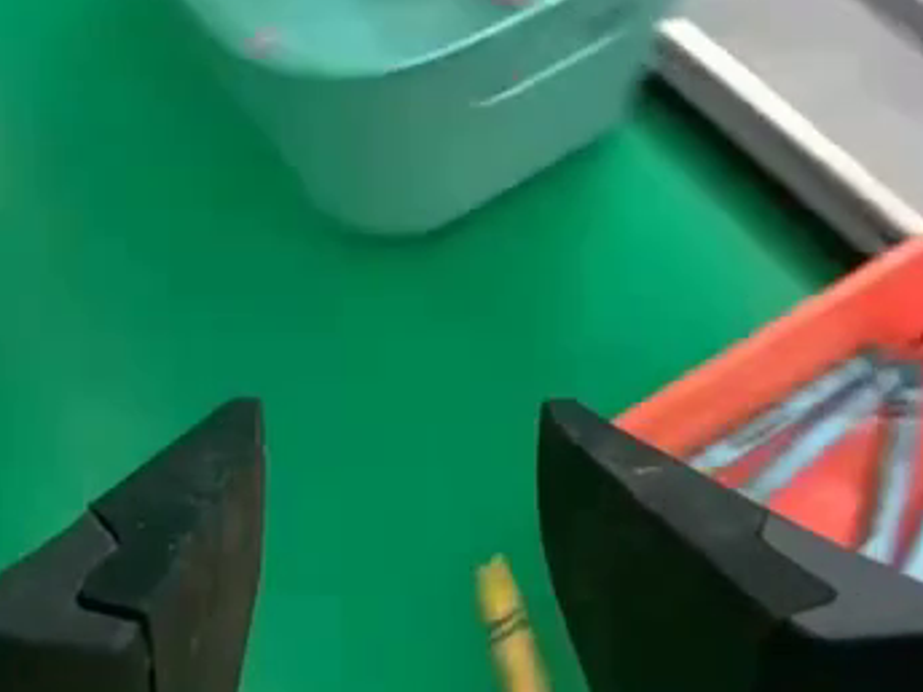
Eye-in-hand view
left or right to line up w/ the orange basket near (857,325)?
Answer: Easy: right.
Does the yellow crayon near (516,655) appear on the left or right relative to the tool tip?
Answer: Confirmed: right.
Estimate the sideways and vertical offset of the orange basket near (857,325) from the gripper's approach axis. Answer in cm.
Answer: The gripper should go 16 cm right and 5 cm down.
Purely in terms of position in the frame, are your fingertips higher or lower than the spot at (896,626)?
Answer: In the frame, the fingertips appear higher than the spot at (896,626).
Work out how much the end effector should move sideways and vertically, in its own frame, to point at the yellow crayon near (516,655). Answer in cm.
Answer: Aligning the claw with the yellow crayon near (516,655) in the gripper's frame takes 5 cm right and 14 cm down.
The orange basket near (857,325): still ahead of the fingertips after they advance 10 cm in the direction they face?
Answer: Yes.
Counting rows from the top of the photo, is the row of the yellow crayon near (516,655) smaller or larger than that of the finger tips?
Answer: The row number is larger for the yellow crayon near (516,655).
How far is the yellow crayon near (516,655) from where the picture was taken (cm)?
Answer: Approximately 27 cm.
